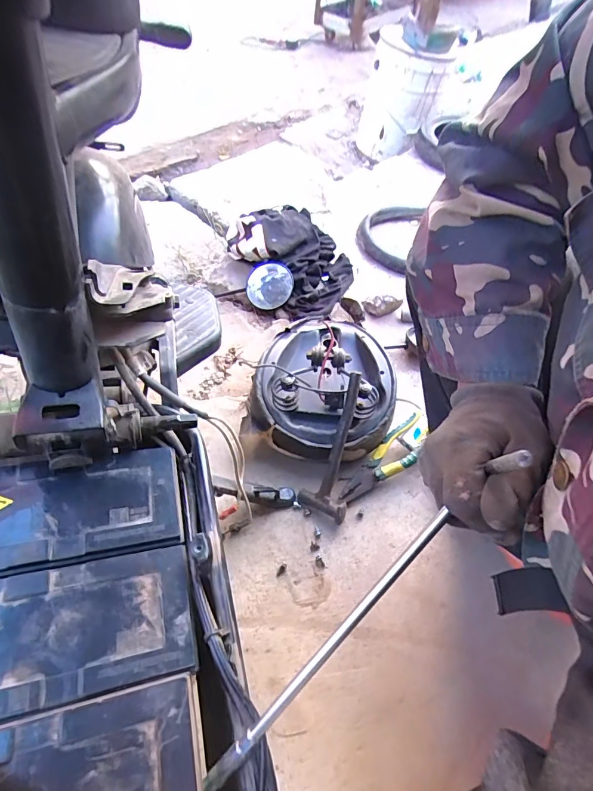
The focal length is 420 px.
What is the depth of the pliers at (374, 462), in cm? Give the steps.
Opposite edges: (421, 412), (342, 502)
Physical span across the view ≈ 18.4 cm
Apparent span = √((421 - 342)² + (502 - 412)²) = 120 px
Depth = focal length × physical span / apparent span = 420 × 18.4 / 120 = 64.4 cm
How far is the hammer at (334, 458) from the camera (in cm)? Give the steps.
Opposite edges: (354, 372), (337, 524)
Physical span across the view ≈ 22.9 cm
Apparent span = √((354 - 337)² + (524 - 372)²) = 153 px
Depth = focal length × physical span / apparent span = 420 × 22.9 / 153 = 62.9 cm
